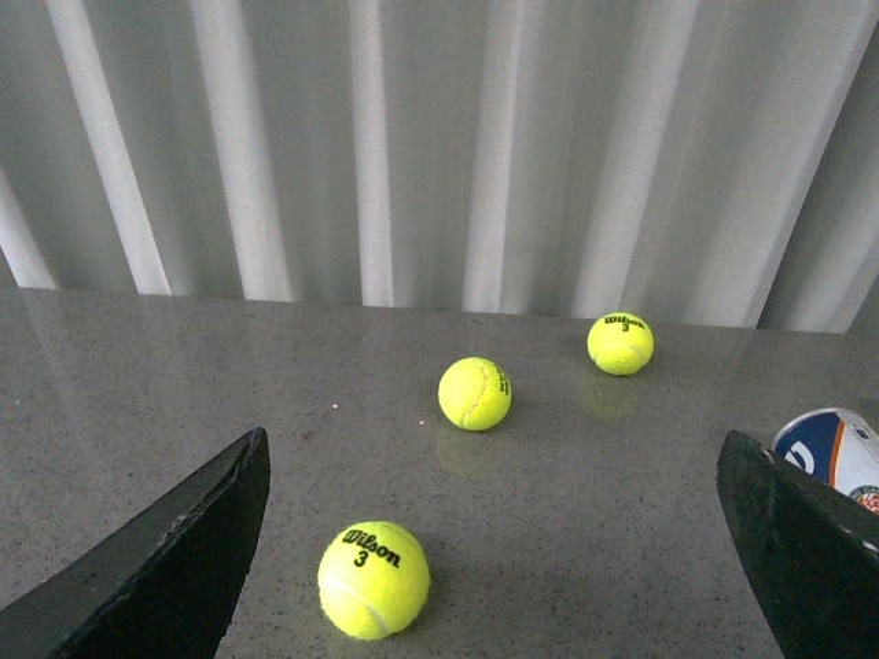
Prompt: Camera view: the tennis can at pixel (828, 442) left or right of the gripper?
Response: right

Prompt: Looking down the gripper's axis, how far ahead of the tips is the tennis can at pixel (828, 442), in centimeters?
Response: 18.1

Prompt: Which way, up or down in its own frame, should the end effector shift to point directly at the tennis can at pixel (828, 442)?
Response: down

